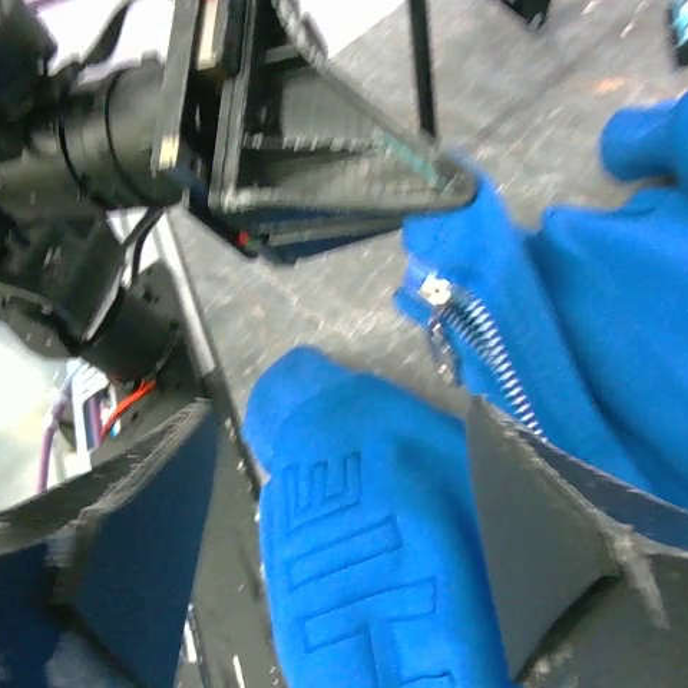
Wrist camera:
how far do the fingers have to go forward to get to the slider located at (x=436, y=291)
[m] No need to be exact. 0.06 meters
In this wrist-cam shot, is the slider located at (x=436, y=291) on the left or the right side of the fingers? right
